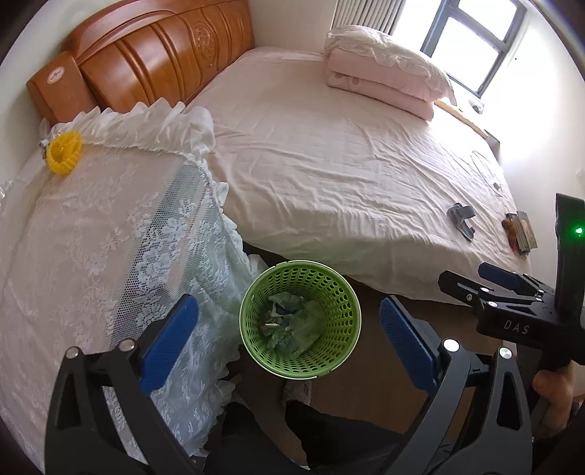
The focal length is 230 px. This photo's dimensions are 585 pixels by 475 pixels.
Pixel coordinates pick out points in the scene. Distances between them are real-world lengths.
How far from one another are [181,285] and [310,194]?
18.20 inches

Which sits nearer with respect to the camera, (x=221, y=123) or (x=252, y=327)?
(x=252, y=327)

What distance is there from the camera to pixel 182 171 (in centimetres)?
25.3

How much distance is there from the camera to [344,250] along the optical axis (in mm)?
615

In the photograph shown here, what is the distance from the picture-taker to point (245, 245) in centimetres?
64.8

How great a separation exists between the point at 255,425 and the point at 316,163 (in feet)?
2.941

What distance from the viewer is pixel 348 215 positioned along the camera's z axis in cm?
61.1

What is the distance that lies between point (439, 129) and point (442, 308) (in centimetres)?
103.7

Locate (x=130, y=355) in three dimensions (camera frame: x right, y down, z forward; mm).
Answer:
(-56, 42, 57)

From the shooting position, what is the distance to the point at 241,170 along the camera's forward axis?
64.5 centimetres

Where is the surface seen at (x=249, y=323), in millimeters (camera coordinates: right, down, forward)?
(-93, 203, 501)

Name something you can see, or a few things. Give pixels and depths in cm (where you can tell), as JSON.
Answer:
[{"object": "pink bed", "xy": [347, 154], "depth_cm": 74.2}, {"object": "lace-covered table", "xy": [73, 227]}, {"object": "green perforated trash basket", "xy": [256, 342]}]

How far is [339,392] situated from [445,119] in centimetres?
173.2

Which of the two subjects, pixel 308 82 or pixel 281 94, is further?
pixel 308 82

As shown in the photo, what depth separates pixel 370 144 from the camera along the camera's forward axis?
0.789m

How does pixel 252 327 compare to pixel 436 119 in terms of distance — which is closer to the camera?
pixel 252 327

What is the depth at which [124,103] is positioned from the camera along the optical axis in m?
0.448

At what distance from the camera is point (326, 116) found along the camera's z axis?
83.9cm
